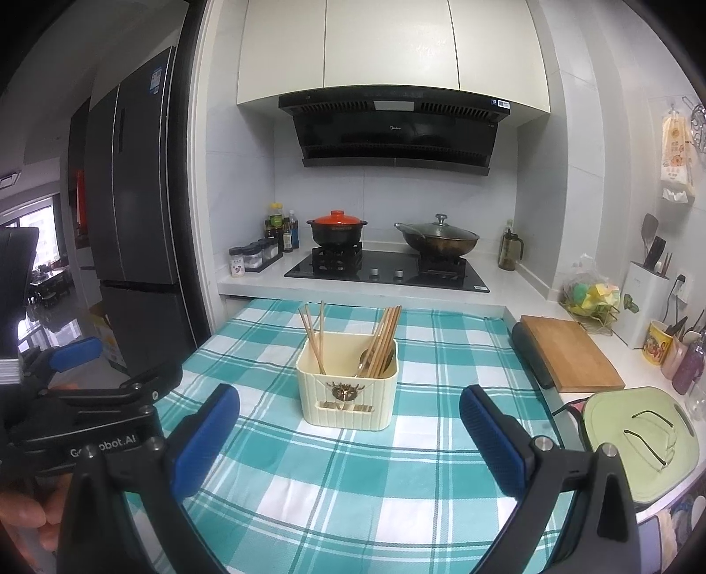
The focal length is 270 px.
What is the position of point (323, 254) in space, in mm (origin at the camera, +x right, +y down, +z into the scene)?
(-103, -209, 1101)

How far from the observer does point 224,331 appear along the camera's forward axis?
738mm

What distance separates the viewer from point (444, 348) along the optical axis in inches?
26.38

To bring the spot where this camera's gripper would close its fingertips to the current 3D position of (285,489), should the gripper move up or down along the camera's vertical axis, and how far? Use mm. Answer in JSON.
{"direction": "down", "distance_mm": 237}

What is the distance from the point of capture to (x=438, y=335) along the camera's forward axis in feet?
2.369

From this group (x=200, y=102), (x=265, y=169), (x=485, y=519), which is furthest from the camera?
(x=265, y=169)

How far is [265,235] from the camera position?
1.269 meters

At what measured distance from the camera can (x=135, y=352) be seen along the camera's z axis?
1228mm

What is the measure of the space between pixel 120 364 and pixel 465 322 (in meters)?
2.223

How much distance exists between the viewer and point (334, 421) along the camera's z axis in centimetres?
44.0

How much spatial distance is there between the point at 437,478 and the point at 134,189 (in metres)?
1.358

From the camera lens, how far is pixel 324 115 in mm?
938

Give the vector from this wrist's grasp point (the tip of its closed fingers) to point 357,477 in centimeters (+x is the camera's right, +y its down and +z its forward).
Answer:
(1.3, 22.6, 22.5)

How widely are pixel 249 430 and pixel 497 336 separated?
691 mm

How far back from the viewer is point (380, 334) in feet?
1.645

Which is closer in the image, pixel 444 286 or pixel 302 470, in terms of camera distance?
pixel 302 470

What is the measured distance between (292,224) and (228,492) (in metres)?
1.220

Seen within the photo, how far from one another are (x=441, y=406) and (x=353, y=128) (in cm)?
108.7

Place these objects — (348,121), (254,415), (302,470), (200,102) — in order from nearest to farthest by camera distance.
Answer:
1. (302,470)
2. (254,415)
3. (200,102)
4. (348,121)

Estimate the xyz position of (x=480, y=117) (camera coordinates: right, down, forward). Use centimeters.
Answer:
(52.9, -75.0, 79.4)

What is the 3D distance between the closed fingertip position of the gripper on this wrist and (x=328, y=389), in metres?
0.294

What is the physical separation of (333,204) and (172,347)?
3.501 ft

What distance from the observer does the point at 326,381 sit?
401 millimetres

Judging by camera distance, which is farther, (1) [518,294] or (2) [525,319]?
(1) [518,294]

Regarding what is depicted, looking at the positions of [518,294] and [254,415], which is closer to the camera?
[254,415]

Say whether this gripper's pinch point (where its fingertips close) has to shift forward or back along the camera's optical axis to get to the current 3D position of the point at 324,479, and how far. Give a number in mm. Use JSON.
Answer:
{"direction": "forward", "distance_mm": 221}

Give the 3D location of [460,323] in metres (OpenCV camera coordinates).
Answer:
(0.340, 0.055, 0.776)
